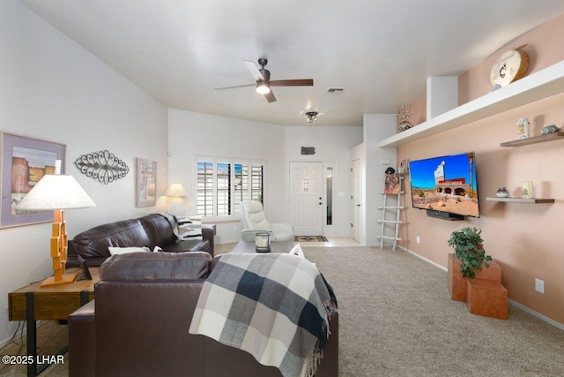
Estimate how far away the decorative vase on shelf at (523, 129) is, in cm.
259.0
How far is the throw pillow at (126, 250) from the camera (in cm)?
205.7
